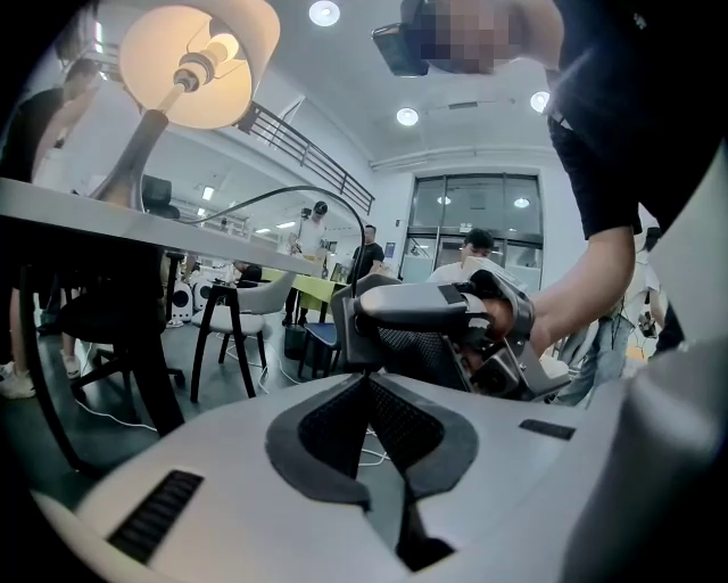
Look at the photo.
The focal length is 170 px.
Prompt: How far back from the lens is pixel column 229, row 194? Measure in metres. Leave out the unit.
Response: 3.12

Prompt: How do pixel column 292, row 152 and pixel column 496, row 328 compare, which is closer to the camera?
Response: pixel column 496, row 328

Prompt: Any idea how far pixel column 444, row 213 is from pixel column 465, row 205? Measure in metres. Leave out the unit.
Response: 0.61

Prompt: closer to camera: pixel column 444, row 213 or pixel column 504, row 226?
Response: pixel column 504, row 226

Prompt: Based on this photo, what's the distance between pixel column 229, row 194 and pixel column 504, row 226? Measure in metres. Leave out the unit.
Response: 6.58

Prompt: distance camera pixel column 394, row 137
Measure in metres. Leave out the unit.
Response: 3.92

